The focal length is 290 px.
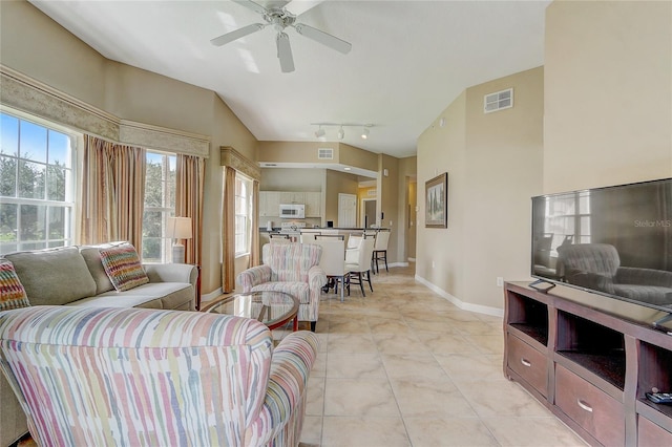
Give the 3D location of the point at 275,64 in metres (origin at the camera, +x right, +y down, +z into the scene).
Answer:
(-0.69, -1.82, 3.37)

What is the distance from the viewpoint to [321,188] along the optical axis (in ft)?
25.2

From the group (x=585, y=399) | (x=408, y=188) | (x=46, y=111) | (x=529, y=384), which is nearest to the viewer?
(x=585, y=399)

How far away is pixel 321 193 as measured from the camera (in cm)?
764

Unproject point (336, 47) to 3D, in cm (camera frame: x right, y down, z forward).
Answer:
(0, -146, 245)

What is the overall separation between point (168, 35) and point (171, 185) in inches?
72.7

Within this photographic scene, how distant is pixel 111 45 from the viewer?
3.10 meters

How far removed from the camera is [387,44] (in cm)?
293

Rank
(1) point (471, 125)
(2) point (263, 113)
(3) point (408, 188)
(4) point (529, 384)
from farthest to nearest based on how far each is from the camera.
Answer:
(3) point (408, 188), (2) point (263, 113), (1) point (471, 125), (4) point (529, 384)

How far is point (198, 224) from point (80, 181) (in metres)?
1.32

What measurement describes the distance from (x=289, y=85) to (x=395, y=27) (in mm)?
1691

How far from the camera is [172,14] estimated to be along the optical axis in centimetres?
256

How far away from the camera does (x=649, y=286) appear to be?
52.8 inches

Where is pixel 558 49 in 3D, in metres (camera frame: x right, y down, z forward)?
(1.71, -1.34, 2.27)

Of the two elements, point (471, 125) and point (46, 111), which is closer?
point (46, 111)

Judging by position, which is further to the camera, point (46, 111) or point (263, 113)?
point (263, 113)

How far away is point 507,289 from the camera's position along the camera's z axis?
2.18 meters

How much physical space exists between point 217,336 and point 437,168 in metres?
4.90

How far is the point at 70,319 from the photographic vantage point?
0.74 meters

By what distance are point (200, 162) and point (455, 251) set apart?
3.78 m

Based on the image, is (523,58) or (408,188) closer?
(523,58)

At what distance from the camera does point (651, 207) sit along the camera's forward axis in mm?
1343

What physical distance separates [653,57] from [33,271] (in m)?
4.03
